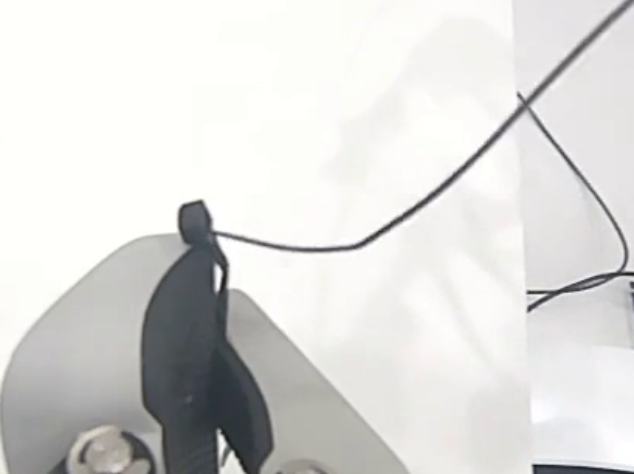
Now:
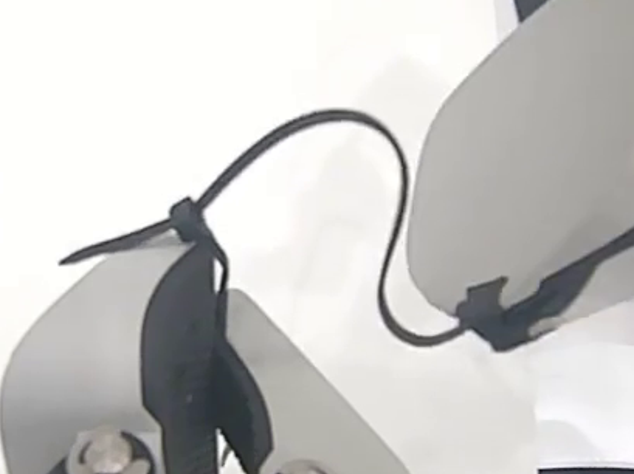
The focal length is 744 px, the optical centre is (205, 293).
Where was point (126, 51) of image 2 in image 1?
[140, 20]
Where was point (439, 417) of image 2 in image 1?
[438, 412]
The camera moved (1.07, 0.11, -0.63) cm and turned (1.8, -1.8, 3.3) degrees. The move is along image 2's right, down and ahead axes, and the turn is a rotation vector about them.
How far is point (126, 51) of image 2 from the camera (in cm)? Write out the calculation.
Match in image 1: (140, 20)
Lens distortion: small
Without the rotation = (140, 20) rotated by (-1.8, 1.8, -3.3) degrees = (149, 50)
Parallax in x = 149 − 126 = 23 px
Pixels from centre = 149 − 205 = -56 px
Depth = (focal length × move right − pixels from centre × move ahead) / parallax = (744 × 1.07 − (-56) × (-0.63)) / 23 = (796.08 − 35.28) / 23 = 760.8 / 23 = 33.1 cm
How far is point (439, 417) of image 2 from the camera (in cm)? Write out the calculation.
Match in image 1: (438, 412)
Lens distortion: small
Without the rotation = (438, 412) rotated by (-1.8, 1.8, -3.3) degrees = (473, 423)
Parallax in x = 473 − 439 = 34 px
Pixels from centre = 473 − 205 = 268 px
Depth = (focal length × move right − pixels from centre × move ahead) / parallax = (744 × 1.07 − 268 × (-0.63)) / 34 = (796.08 − (-168.84)) / 34 = 964.92 / 34 = 28.4 cm
